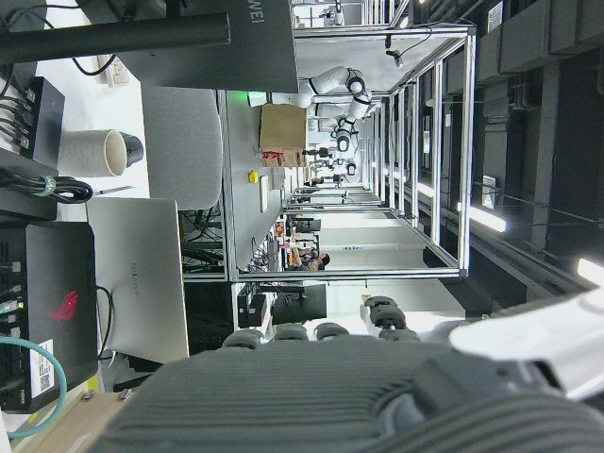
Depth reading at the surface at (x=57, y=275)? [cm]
Roughly 68.9 centimeters.
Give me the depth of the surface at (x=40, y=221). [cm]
That's 72.4 centimeters.
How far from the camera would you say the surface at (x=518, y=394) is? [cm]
Approximately 7.7 centimeters.
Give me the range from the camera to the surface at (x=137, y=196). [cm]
The depth is 99.3 centimeters.
